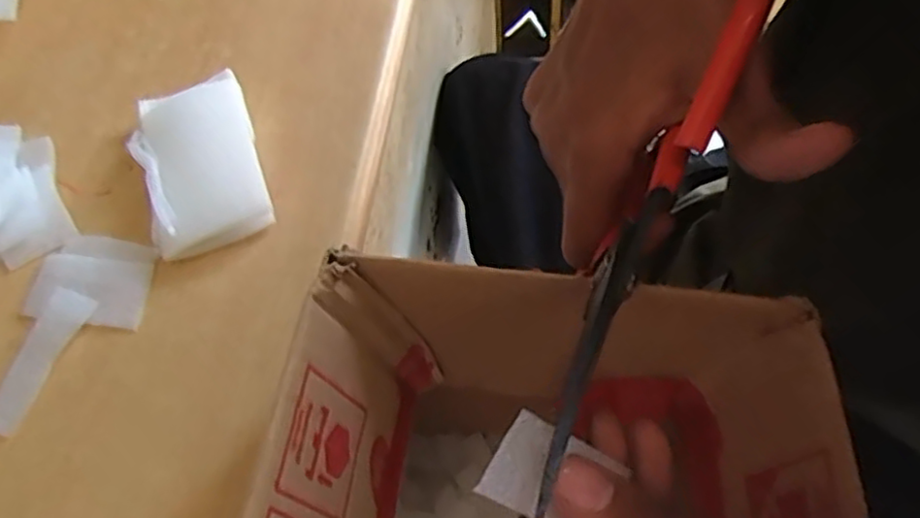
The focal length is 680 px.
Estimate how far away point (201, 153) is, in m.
0.32
